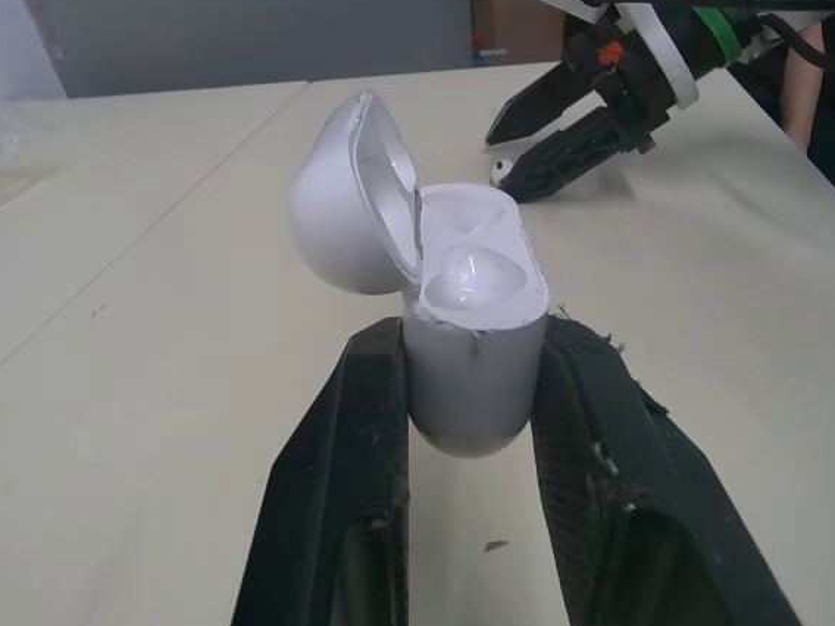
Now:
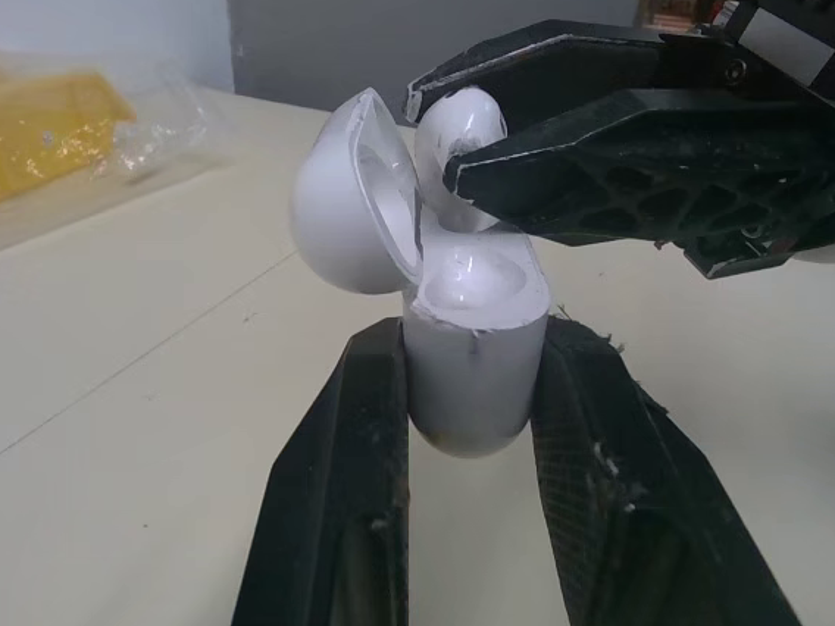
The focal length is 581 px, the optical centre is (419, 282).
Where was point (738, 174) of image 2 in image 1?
moved
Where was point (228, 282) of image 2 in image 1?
[70, 291]
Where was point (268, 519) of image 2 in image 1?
on the gripper
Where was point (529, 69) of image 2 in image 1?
moved
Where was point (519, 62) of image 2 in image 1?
moved
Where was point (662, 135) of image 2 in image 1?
moved
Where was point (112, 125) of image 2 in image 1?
out of view
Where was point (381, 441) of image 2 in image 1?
on the gripper
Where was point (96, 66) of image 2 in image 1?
out of view
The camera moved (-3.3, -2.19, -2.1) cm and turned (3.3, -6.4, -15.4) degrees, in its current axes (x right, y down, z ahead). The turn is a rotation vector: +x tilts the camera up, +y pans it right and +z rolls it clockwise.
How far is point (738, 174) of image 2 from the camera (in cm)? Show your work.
Match in image 1: it moved, so can't triangulate
Depth by eye ≈ 9.3 cm
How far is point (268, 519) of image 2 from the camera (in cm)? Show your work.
Match in image 1: it moves with the camera, so can't triangulate
Depth by eye ≈ 5.9 cm
